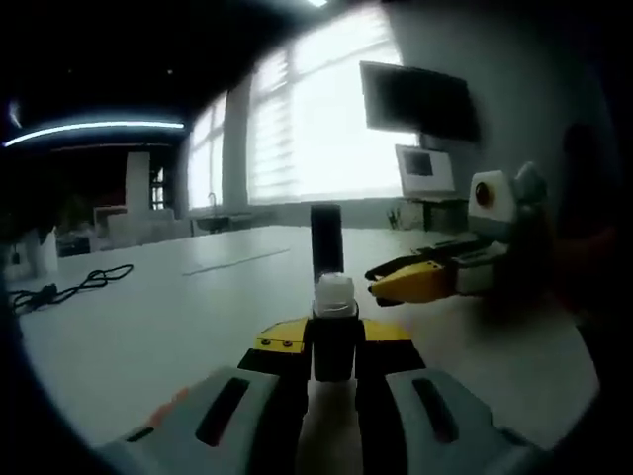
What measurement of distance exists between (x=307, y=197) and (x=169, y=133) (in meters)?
4.028

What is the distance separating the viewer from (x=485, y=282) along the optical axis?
0.389ft

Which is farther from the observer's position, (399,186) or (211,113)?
(211,113)

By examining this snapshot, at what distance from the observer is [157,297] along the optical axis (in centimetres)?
23.5

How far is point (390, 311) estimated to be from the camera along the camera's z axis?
0.214 metres

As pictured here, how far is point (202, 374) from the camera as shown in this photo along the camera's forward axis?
0.112 meters

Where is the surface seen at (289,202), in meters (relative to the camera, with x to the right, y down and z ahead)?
(-0.300, -0.240, 1.796)

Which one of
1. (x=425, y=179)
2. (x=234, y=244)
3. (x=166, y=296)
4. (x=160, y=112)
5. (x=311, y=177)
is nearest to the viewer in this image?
(x=166, y=296)

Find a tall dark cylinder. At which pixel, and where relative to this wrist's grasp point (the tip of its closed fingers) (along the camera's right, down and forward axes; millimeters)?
(327, 239), offset (7, -40, 96)

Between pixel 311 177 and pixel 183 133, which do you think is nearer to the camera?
pixel 311 177

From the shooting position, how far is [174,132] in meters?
3.363

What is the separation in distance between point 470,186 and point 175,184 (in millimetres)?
5155

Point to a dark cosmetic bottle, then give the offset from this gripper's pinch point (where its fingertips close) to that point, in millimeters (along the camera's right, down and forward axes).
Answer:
(333, 341), offset (8, 10, -21)

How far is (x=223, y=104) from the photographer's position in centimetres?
247.7

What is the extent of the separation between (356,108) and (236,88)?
6.660 ft

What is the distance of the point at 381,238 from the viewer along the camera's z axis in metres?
0.663

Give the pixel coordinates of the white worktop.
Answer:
(148, 328)

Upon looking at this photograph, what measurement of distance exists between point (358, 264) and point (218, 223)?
1800mm

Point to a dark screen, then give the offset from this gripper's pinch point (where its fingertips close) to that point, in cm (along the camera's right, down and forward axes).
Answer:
(414, 99), offset (42.4, -65.6, 65.3)

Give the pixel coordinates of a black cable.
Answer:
(69, 289)

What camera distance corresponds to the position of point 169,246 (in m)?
0.669

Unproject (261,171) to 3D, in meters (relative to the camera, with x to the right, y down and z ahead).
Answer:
(-0.626, -0.586, 1.999)
